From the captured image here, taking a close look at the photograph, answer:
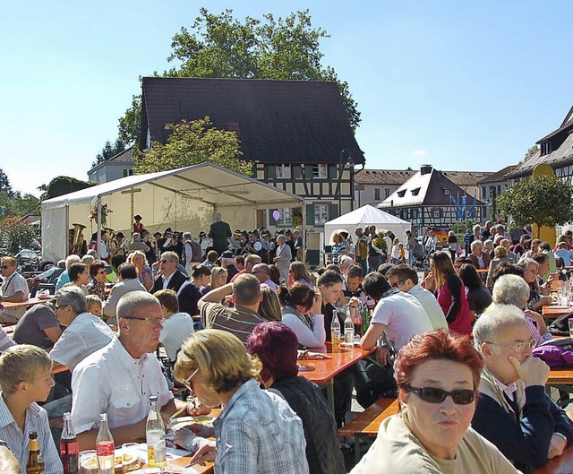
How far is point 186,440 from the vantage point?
3312mm

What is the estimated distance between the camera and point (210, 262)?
11336 mm

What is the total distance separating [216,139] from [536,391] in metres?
29.2

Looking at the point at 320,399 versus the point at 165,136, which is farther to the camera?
the point at 165,136

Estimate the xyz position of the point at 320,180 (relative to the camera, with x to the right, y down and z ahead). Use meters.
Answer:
(2.00, -3.28, 40.38)

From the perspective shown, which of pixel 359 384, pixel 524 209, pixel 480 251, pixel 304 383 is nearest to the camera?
pixel 304 383

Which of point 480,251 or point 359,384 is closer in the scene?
point 359,384

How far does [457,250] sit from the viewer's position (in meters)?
24.7

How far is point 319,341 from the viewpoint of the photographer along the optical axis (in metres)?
5.97

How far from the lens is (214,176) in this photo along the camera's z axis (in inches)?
804

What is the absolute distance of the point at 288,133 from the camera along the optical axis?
4062cm

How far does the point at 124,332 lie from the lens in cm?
364

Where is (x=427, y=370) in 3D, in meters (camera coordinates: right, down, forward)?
(0.45, 0.42, 2.20)

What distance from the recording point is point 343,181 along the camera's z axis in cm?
4072

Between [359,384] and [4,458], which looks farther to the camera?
[359,384]

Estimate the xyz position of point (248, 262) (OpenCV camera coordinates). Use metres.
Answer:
(-0.52, 0.34, 9.46)

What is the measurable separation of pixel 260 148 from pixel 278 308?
34.9 m

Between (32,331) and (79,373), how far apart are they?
2755mm

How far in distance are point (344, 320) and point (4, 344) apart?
3.21 m

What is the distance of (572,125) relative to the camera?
152ft

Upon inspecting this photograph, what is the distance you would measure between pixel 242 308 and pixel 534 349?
7.16 feet

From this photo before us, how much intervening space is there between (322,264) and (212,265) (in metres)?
16.4

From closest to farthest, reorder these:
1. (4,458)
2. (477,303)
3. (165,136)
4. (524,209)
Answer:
1. (4,458)
2. (477,303)
3. (524,209)
4. (165,136)
